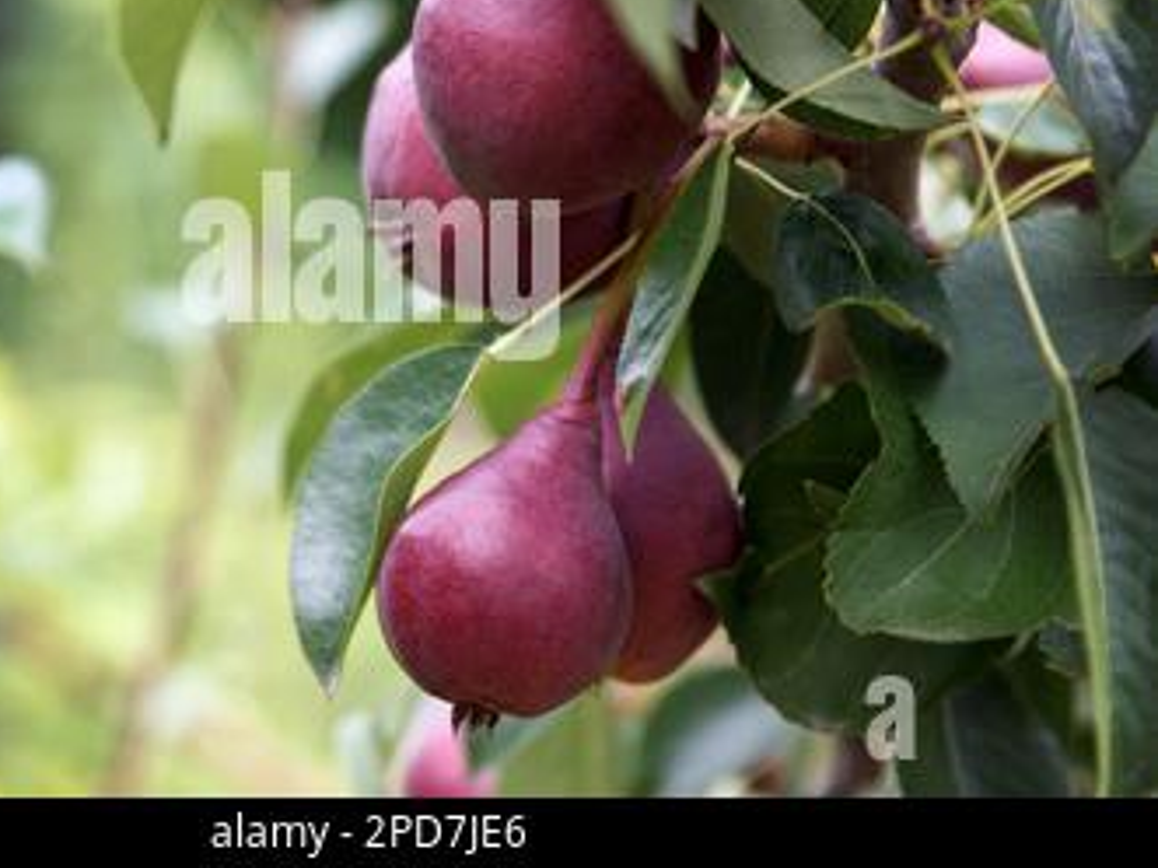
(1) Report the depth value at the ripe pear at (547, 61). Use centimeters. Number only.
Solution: 82.9
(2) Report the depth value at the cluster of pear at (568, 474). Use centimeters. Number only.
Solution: 87.9
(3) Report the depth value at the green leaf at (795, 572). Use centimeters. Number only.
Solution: 94.2
